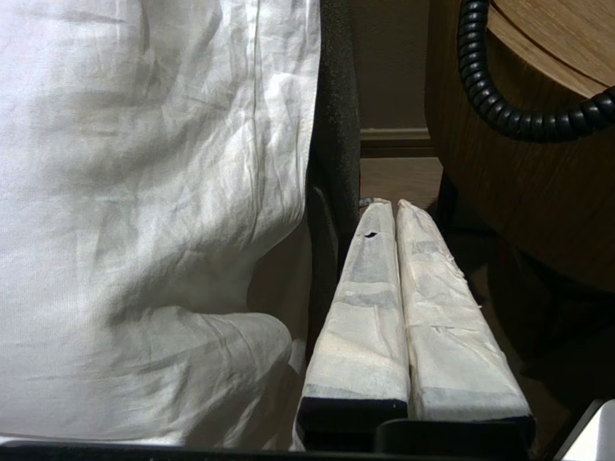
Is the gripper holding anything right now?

No, its two wrapped fingers are close together with nothing visible between them.

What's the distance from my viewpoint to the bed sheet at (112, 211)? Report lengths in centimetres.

The camera is 17.5 centimeters from the bed sheet at (112, 211).

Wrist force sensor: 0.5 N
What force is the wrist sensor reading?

The wrist force sensor reads 0.5 N.

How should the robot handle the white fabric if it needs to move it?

Pinch a loose fold gently and lift slowly so the fabric doesn't snag or tear.

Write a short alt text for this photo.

Robot gripper between a bed and a wooden nightstand

